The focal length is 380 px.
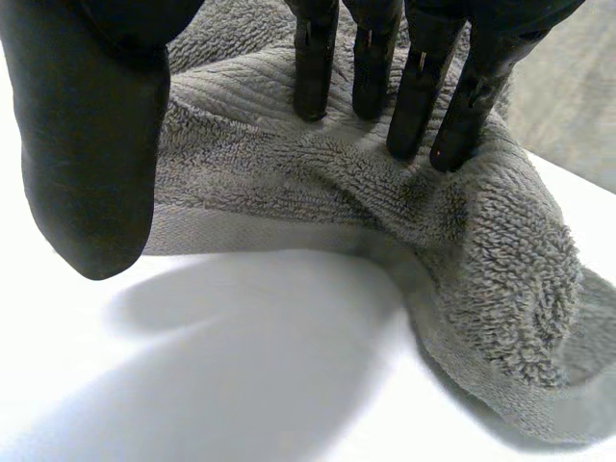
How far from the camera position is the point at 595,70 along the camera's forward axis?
0.494 m

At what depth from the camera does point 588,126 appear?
0.512m

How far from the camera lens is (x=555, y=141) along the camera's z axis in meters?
0.540

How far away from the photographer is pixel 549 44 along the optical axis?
51.8cm

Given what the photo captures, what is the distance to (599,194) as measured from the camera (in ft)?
1.615

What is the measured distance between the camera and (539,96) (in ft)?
1.770

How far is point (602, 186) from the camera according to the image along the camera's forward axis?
1.697 feet

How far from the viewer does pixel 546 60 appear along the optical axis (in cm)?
52.4

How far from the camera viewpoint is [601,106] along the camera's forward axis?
499 mm
